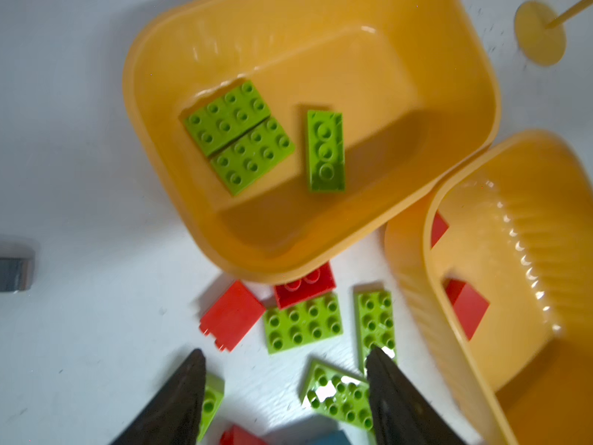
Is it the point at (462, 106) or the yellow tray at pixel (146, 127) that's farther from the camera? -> point at (462, 106)
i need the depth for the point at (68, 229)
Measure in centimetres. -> 17.5
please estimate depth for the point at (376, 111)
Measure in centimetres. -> 24.0
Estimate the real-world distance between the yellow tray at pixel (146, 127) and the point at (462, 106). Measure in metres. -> 0.240
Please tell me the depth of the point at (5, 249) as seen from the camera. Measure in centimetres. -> 16.5
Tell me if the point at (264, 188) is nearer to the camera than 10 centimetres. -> No.
